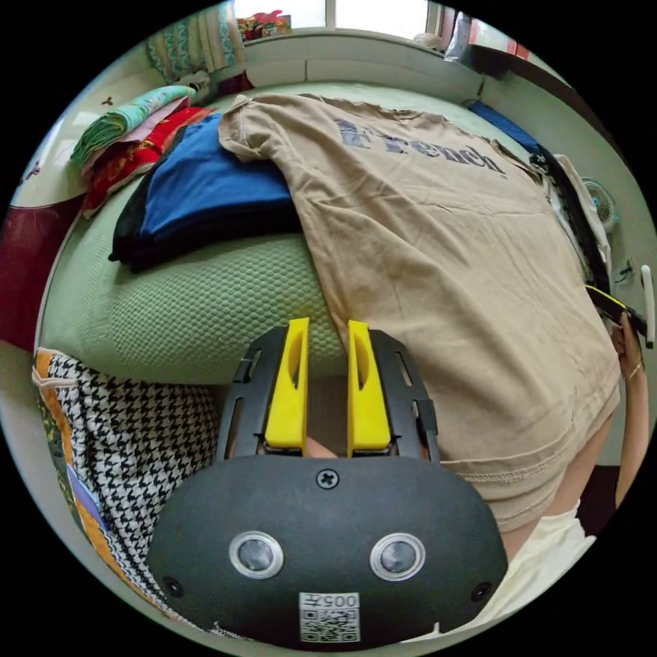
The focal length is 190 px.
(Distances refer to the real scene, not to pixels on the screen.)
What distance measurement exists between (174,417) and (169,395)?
0.05 m

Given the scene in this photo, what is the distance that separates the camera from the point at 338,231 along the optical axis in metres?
0.14

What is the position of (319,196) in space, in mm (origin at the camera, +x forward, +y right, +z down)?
(137, -10, -115)

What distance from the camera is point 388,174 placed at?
15.5 cm

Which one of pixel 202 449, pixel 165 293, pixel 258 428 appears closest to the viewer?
pixel 258 428

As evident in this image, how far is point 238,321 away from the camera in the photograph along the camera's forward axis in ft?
0.46

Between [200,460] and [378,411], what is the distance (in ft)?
1.41

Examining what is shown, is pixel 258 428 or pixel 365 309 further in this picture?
pixel 365 309

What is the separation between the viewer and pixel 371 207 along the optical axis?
14.2 centimetres

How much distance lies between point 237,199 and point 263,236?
0.04m

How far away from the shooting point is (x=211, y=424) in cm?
36.4

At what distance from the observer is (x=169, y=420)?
25.7cm

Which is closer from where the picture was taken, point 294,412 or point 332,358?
point 294,412

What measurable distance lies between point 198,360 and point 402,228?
210mm

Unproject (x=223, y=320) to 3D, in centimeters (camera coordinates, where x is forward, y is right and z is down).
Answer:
(13.8, -8.6, -1.0)

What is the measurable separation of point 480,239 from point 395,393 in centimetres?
18.4

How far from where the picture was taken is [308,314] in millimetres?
142

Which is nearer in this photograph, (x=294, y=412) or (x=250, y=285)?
(x=294, y=412)

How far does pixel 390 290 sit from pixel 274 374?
105 mm

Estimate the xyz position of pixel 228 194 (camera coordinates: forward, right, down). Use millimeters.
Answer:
(125, -89, -119)

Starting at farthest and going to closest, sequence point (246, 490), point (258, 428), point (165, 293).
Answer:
point (165, 293) > point (258, 428) > point (246, 490)

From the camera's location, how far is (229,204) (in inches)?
4.89

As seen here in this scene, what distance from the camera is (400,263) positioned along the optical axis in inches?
5.40
